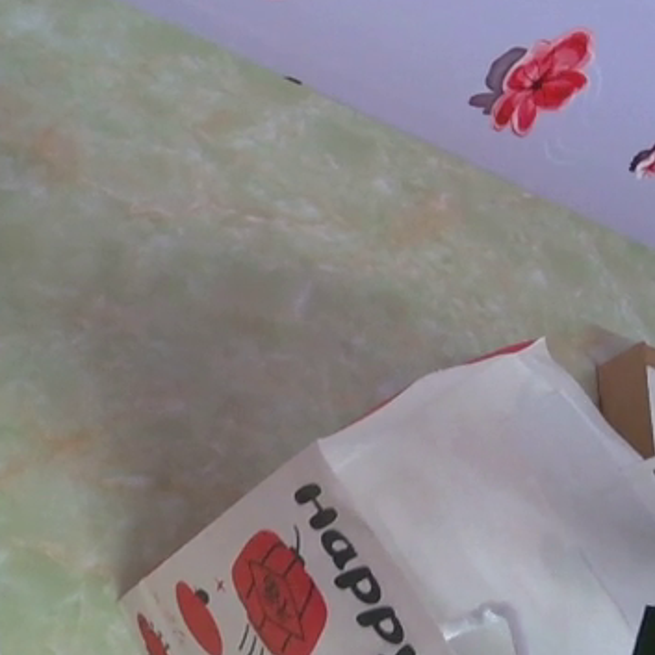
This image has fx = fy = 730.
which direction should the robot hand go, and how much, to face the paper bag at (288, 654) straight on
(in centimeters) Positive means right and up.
-0.9, -15.4
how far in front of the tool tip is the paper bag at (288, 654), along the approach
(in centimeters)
11.5
